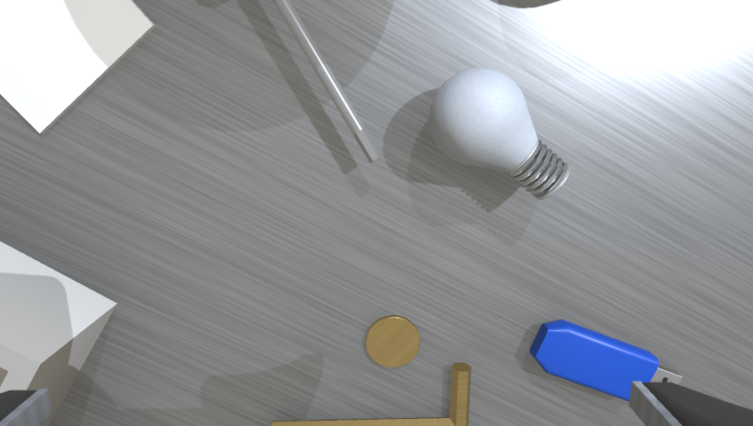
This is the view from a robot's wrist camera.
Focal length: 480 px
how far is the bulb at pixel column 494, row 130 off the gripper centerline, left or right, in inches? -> 1.5 to the right
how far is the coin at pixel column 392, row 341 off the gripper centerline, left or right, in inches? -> 0.5 to the right
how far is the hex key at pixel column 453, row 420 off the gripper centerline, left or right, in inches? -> 1.3 to the right
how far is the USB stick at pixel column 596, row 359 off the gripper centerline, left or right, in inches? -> 3.2 to the right
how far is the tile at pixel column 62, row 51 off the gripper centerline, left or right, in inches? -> 3.5 to the left
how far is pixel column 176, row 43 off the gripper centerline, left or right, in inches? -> 2.2 to the left
